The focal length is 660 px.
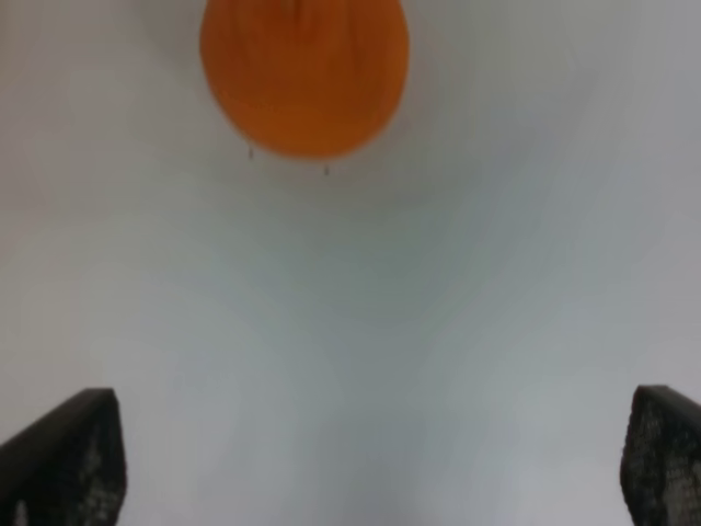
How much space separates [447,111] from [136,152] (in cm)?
14.9

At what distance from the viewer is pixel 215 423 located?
0.33 metres

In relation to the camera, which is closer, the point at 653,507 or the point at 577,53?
the point at 653,507

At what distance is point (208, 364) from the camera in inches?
12.85

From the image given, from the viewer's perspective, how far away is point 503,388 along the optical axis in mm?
316

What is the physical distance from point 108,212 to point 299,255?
0.10m

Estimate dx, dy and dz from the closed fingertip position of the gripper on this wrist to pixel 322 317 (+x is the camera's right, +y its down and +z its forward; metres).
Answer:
(-0.017, -0.006, 0.199)

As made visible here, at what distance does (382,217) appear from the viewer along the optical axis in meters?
0.31

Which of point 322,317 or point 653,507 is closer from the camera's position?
point 653,507

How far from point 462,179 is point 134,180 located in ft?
0.51

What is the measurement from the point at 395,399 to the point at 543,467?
3.04 inches

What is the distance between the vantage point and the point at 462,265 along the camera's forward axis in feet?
1.02

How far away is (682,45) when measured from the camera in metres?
0.29

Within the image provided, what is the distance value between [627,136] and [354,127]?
0.12 metres

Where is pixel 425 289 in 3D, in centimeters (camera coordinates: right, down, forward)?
(3.7, 1.1, 31.4)

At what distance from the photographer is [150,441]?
0.33 m

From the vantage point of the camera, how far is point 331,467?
32.7 cm

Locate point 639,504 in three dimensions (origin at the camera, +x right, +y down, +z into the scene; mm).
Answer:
(50, 41, 115)

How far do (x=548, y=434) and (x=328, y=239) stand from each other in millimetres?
140

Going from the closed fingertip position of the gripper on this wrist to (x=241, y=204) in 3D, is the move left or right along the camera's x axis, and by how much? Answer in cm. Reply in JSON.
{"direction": "left", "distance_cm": 5.6}

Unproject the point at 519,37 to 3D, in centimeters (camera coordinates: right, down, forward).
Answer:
(7.7, -10.3, 29.8)

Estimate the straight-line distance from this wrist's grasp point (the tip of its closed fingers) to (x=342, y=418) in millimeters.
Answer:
209

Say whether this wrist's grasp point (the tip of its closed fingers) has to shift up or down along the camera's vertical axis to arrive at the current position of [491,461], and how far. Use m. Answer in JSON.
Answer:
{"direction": "down", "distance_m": 0.063}

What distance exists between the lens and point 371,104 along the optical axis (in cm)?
27.4
